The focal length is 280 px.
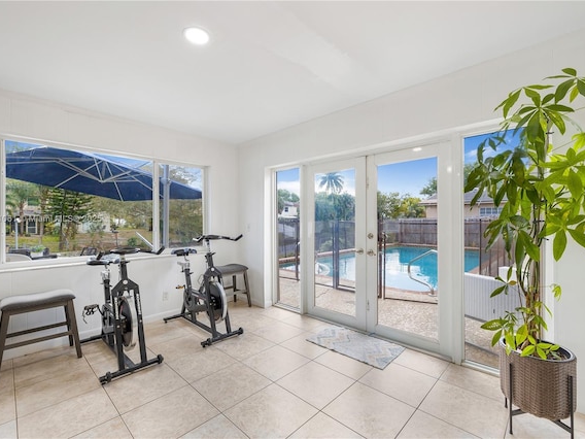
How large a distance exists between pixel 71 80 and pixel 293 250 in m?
3.06

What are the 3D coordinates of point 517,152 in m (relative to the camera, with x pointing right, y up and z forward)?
(1.25, 0.37, 1.52)

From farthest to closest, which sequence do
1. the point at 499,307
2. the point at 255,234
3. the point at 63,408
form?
the point at 255,234, the point at 499,307, the point at 63,408

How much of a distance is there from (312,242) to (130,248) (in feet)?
7.05

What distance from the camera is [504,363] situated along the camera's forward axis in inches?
69.7

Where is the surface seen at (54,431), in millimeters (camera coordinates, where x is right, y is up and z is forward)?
(-1525, -1357, 1840)

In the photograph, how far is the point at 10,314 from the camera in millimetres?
2464

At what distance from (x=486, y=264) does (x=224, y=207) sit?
11.7 ft

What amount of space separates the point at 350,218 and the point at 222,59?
2.14 meters

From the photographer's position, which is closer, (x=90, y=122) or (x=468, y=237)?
(x=468, y=237)

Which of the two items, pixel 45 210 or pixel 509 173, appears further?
pixel 45 210

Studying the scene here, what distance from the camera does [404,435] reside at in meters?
1.73

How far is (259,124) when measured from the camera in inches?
146

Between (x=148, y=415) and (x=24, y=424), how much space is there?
0.79m

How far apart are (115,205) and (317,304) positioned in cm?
291

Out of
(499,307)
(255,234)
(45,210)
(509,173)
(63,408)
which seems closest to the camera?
(509,173)

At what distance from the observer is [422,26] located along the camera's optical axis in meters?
1.82

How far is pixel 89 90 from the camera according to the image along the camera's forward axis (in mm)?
2721

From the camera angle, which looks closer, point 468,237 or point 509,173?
point 509,173

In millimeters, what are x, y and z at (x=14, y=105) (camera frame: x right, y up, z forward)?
(-2704, 1110, 2813)

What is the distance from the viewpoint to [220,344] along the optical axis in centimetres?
303

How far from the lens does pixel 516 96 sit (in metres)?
1.54

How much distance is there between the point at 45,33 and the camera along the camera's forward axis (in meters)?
1.93
